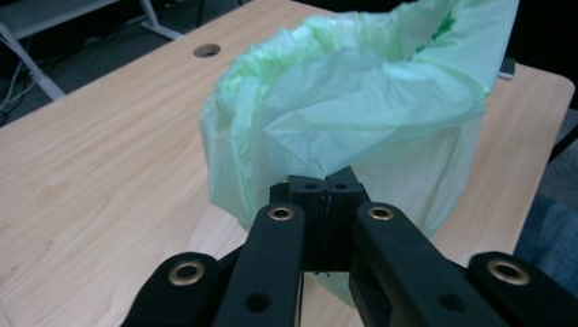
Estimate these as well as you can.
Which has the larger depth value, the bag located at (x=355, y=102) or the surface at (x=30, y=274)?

the surface at (x=30, y=274)

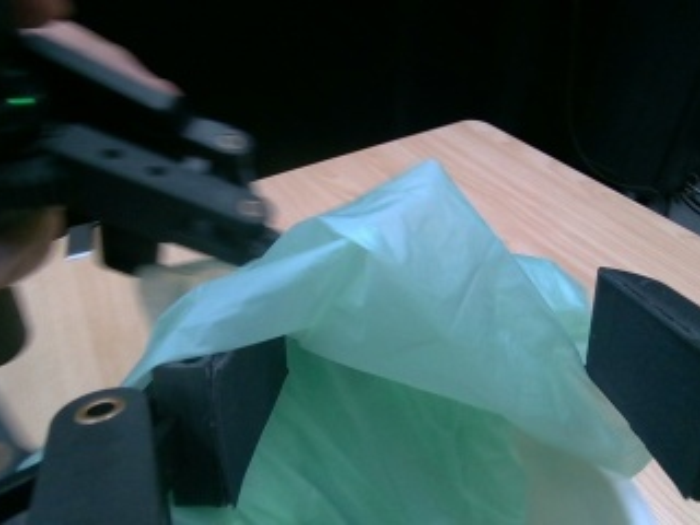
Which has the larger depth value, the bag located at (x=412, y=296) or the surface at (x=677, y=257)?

the surface at (x=677, y=257)

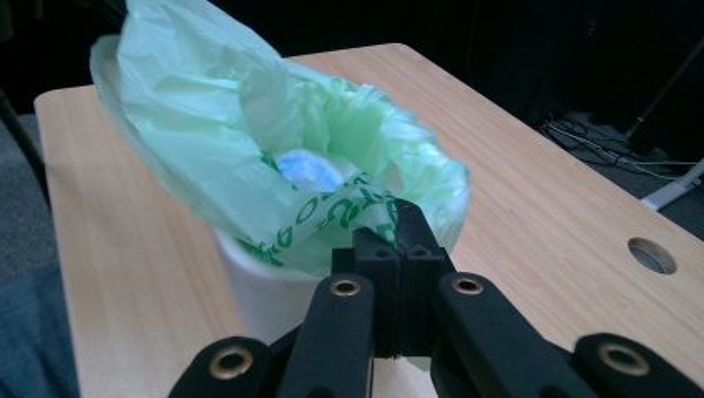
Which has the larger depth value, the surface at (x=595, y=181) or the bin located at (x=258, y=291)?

the surface at (x=595, y=181)

